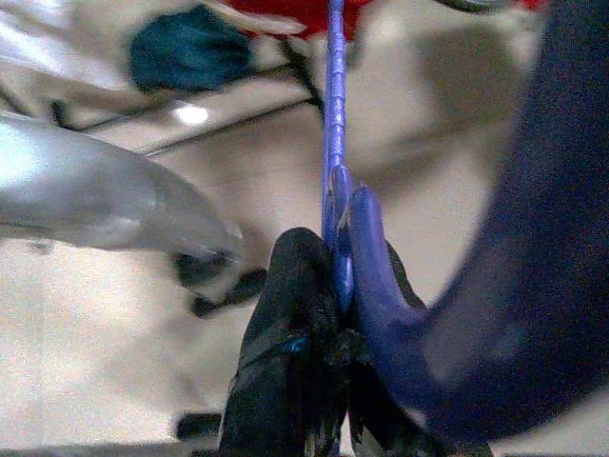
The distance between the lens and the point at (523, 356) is 53 mm.
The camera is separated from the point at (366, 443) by 65 mm.
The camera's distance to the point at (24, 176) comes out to 271 mm.
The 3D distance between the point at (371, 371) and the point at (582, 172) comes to 44 mm.
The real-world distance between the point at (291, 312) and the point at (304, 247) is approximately 17 mm.
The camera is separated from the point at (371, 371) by 65 mm.
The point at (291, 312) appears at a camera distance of 63 mm.
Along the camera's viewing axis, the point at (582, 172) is 50 mm out.
